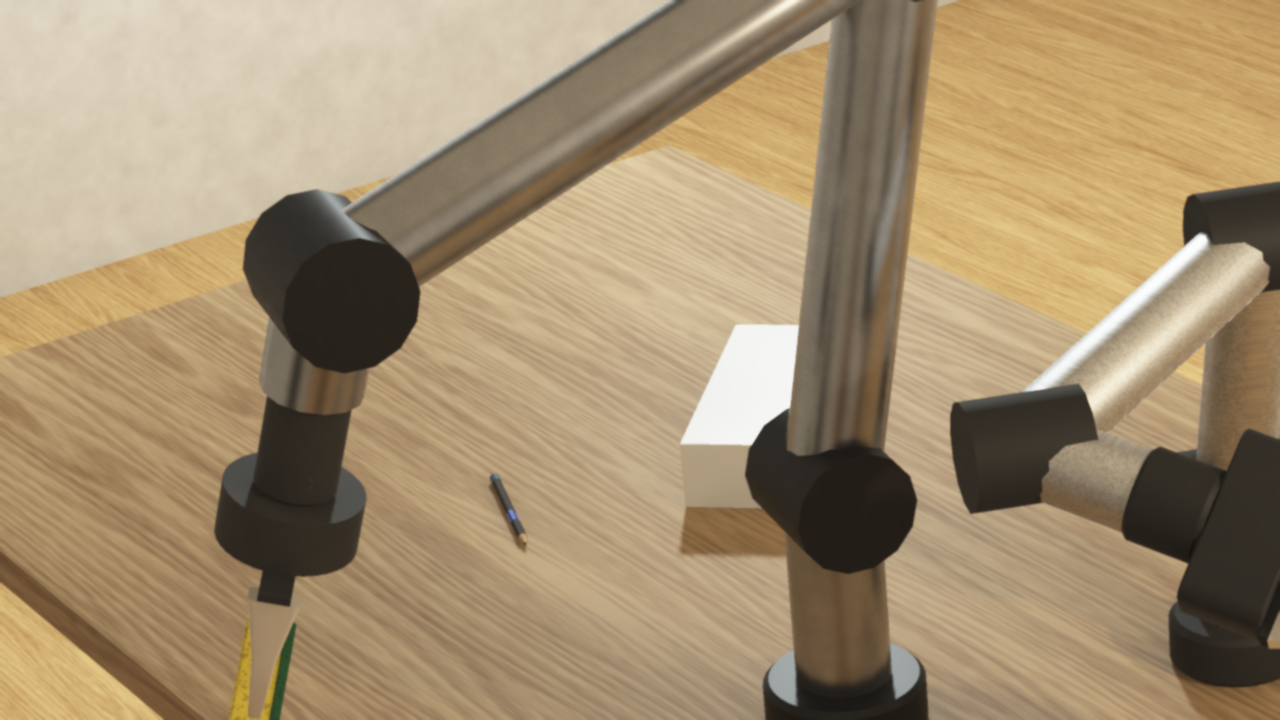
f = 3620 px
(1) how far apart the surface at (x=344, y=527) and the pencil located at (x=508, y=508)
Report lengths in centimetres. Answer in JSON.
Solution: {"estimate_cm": 56}
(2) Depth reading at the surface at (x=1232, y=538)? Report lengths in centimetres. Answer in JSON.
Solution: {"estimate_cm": 201}
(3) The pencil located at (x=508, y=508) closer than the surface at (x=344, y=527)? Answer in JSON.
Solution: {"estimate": false}
